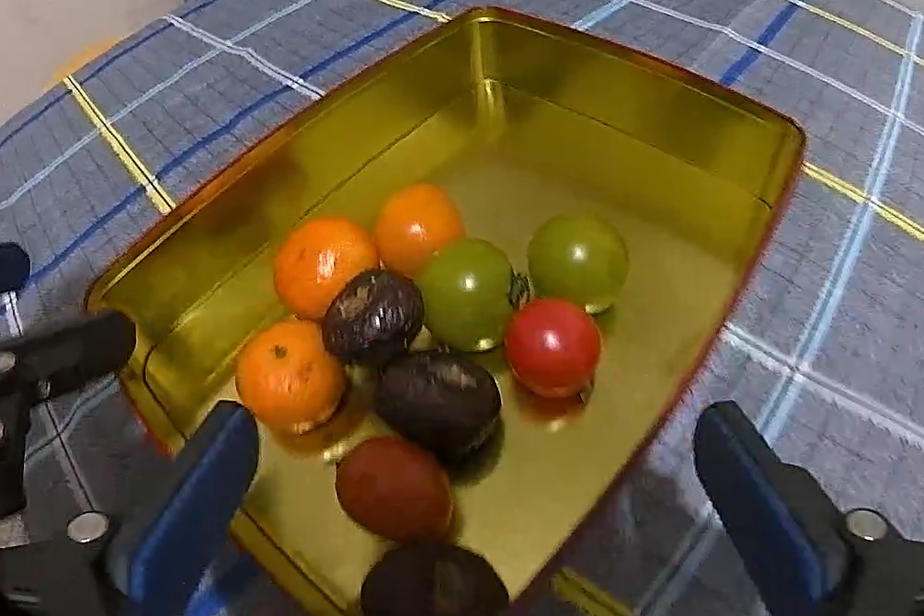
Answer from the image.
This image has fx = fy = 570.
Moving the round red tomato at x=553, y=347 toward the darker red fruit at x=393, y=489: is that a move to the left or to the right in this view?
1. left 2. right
1
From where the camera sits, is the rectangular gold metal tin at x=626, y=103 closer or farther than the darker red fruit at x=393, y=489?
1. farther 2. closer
1
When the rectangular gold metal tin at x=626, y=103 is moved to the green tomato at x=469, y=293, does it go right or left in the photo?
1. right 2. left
2
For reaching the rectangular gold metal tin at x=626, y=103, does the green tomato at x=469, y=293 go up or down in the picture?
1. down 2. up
2
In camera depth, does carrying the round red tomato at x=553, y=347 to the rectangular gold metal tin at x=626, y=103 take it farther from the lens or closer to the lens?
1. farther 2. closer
1
